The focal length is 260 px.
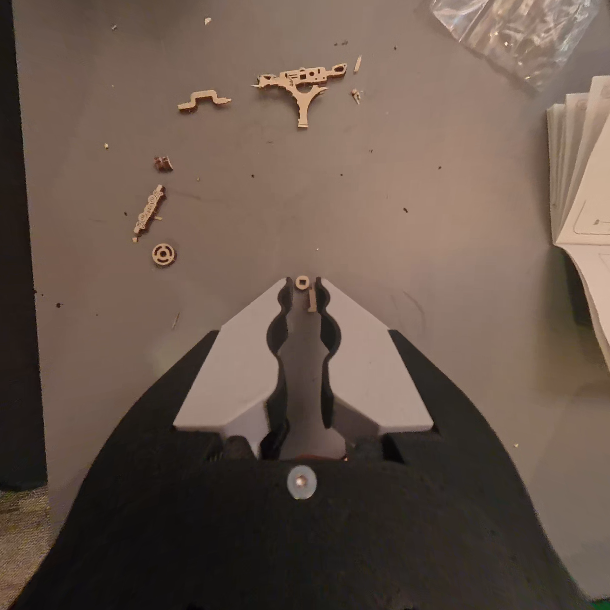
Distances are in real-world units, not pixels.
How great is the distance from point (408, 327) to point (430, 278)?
3.3 centimetres

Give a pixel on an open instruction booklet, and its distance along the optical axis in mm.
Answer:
(581, 185), 143 mm

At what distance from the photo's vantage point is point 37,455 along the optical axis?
0.565 feet

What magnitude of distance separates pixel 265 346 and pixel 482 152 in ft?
0.601

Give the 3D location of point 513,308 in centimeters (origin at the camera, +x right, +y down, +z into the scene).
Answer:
(12.7, 0.2, 15.6)

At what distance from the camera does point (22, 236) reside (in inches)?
6.18

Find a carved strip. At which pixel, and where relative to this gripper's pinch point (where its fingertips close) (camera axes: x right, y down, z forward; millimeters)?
[149, 209], offset (-93, -42, 0)

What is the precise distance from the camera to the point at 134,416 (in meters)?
0.065

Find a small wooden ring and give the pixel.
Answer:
(301, 282)

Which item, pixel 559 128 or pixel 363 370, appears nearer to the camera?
pixel 363 370

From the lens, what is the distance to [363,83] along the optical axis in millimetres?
164

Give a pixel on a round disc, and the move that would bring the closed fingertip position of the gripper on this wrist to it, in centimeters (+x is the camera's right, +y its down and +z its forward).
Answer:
[163,254], offset (-8.6, -1.6, 0.2)

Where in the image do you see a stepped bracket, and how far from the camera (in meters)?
(204, 94), 0.158 meters

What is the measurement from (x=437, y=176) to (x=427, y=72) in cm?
6.9

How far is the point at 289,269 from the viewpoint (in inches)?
6.15

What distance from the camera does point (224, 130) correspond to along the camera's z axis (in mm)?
161

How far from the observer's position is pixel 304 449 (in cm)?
14.9

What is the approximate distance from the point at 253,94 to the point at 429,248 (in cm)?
14.8

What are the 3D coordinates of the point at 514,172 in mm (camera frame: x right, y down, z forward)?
(132, -83, 161)

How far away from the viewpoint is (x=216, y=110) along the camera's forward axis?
0.162 m

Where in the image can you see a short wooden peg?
(311, 298)

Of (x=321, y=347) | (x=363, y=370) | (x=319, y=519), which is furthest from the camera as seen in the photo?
(x=321, y=347)

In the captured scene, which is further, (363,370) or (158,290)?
(158,290)
